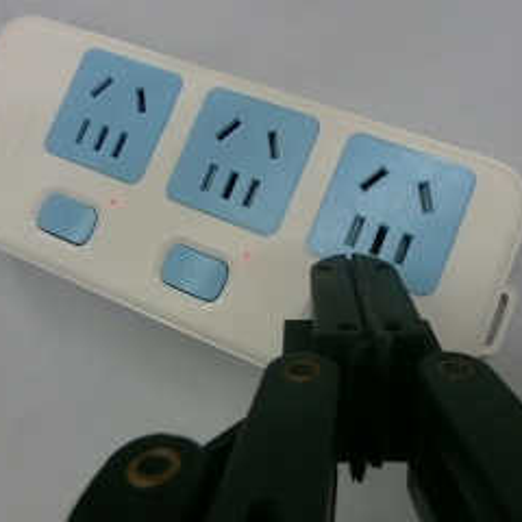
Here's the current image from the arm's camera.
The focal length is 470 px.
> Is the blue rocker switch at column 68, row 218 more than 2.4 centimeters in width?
Nope
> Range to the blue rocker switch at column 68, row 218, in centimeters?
13.4 centimeters
